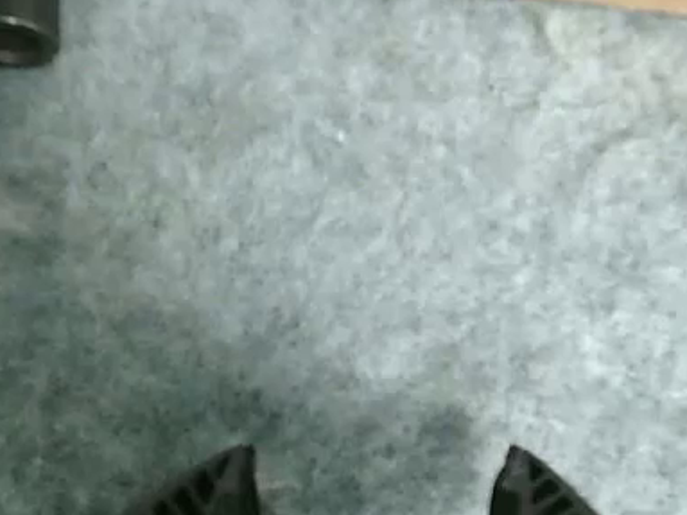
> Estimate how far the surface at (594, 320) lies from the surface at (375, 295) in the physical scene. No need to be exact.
4 cm.
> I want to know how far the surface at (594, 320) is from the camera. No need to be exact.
14 cm.
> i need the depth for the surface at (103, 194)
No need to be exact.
14 cm.
